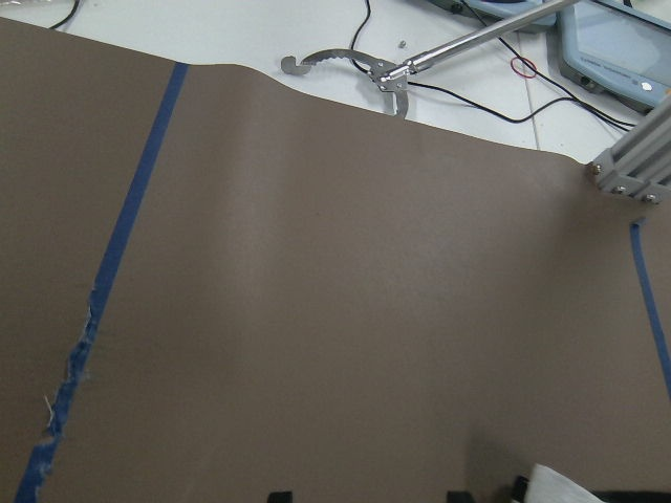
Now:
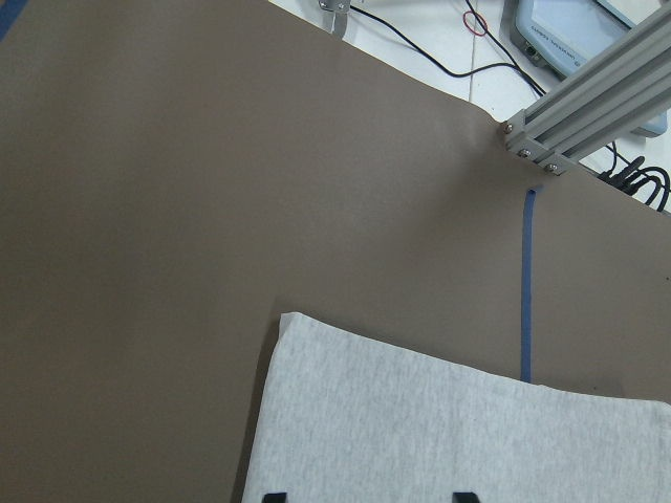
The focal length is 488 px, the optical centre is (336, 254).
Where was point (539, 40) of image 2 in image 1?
[592, 69]
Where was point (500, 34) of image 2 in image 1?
[550, 71]
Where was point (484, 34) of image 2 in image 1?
[535, 75]
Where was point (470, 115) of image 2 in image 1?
[554, 164]
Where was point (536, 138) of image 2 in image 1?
[629, 174]
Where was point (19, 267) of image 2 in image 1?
[197, 398]
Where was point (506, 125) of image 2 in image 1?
[593, 166]
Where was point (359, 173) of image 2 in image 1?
[465, 245]
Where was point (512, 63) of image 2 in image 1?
[568, 96]
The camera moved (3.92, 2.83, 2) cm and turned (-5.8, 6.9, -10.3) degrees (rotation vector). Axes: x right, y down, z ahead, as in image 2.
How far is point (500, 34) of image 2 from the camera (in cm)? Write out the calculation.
In image 1: (550, 71)
Lens distortion: small
Without the rotation = (550, 71) rotated by (5.8, -6.9, 10.3) degrees = (523, 60)
Disparity in y = 60 - 34 = 26 px
Pixels from centre = 60 - 254 = -194 px
Depth = (focal length * move down - pixels from centre * move ahead) / disparity = (488 * 2.83 - (-194) * 2) / 26 = (1381.04 - (-388)) / 26 = 1769.04 / 26 = 68.0 cm
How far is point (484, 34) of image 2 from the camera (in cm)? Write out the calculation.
In image 1: (535, 75)
Lens distortion: small
Without the rotation = (535, 75) rotated by (5.8, -6.9, 10.3) degrees = (508, 60)
Disparity in y = 60 - 34 = 26 px
Pixels from centre = 60 - 254 = -194 px
Depth = (focal length * move down - pixels from centre * move ahead) / disparity = (488 * 2.83 - (-194) * 2) / 26 = (1381.04 - (-388)) / 26 = 1769.04 / 26 = 68.0 cm
